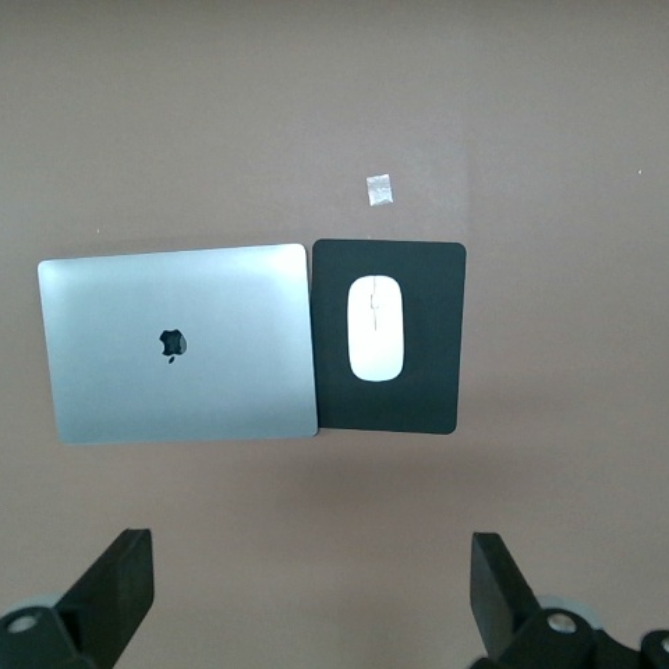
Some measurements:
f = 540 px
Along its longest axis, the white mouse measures 11.3 centimeters.
